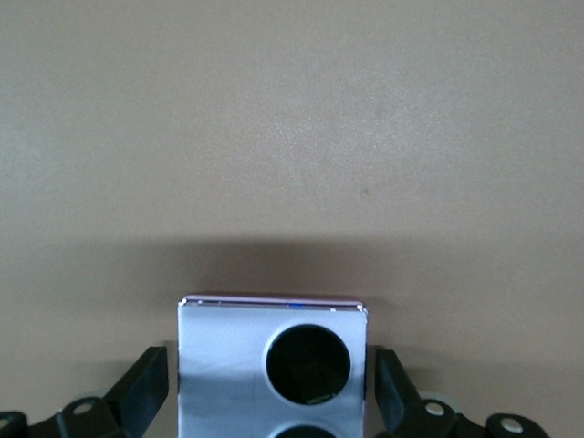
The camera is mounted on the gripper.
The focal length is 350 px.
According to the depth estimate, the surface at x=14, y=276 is 6.0 inches from the camera.
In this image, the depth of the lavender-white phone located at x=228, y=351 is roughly 5.3 inches.
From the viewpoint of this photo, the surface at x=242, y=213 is 5.8 inches away.
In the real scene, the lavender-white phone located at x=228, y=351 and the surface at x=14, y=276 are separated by 4.0 inches, point to point.
